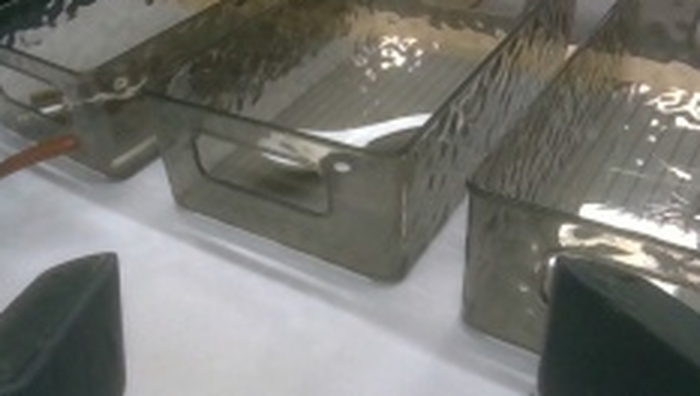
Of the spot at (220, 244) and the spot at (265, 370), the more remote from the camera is the spot at (220, 244).
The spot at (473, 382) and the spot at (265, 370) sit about 8.8 cm from each other.
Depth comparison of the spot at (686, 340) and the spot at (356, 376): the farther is the spot at (356, 376).
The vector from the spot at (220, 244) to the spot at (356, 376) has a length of 11.6 cm.
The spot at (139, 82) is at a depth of 39.2 cm.
